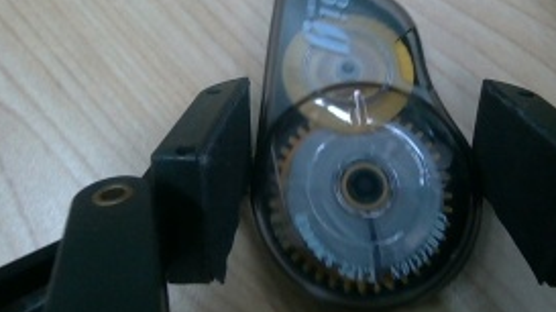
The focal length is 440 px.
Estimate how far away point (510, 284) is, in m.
0.100
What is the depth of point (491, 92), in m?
0.087
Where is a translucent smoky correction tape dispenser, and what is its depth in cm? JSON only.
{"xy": [365, 198], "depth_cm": 7.9}
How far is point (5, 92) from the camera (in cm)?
11.2
